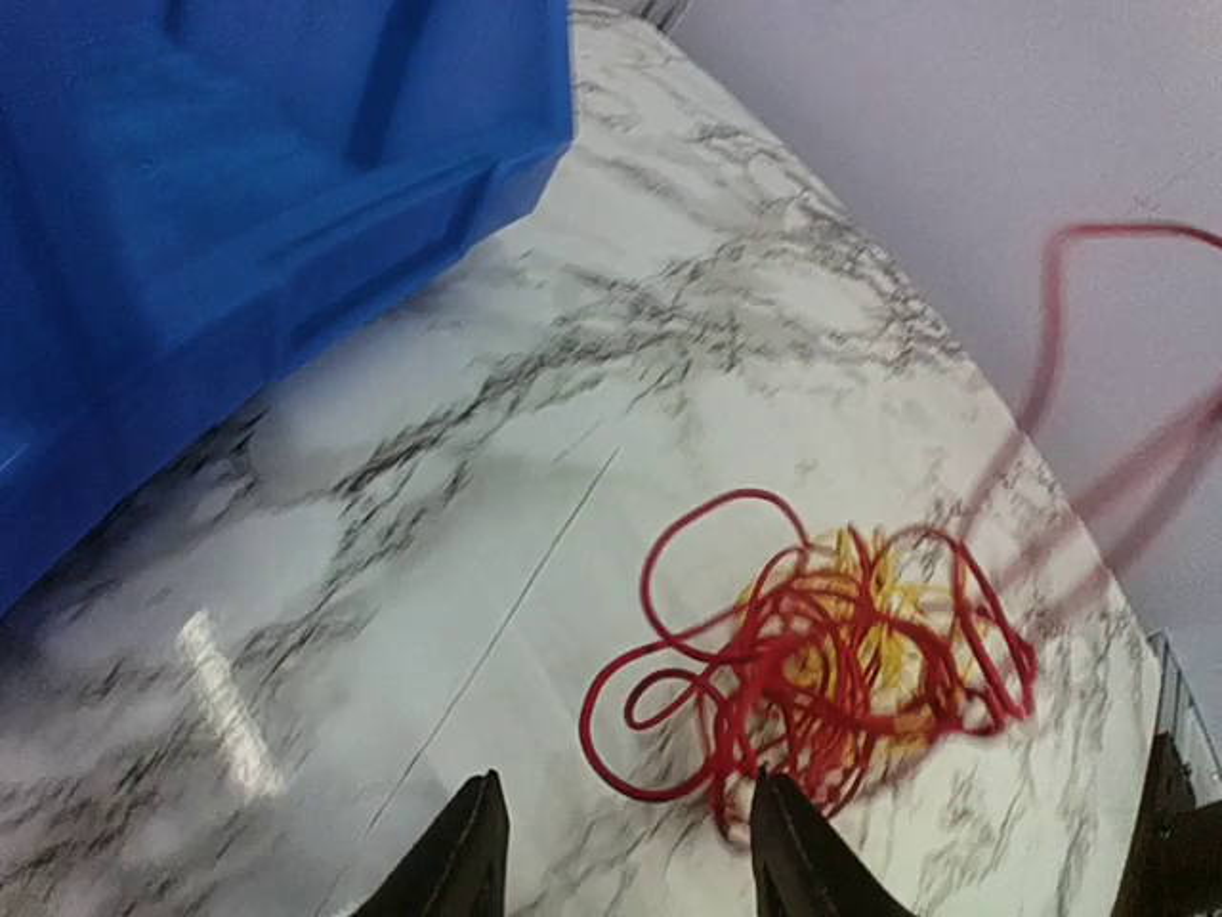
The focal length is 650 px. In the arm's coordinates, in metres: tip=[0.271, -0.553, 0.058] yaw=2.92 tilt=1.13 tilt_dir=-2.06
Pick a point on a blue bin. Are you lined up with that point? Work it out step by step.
Blue bin: at (235, 176)
Spot straight below the gripper: (530, 824)
Gap right in the image ≈ -0.124 m
Gap up in the image ≈ 0.170 m
Image right, in the arm's axes = (cos(yaw), sin(yaw)) = (cos(2.92), sin(2.92)) = (-0.976, 0.220)
Image up, in the arm's axes = (-sin(yaw), cos(yaw)) = (-0.220, -0.976)
Move = gap right × image right + gap up × image up = -0.124 × (-0.976, 0.220) + 0.170 × (-0.220, -0.976) = (0.084, -0.193) m
Goal = tip + move = (0.271, -0.553) + (0.084, -0.193) = (0.355, -0.746) m
Distance to move = √(0.084² + (-0.193)²) = 0.210 m
Lined up (within 0.02 m)? 0.210 ≥ 0.02, so no
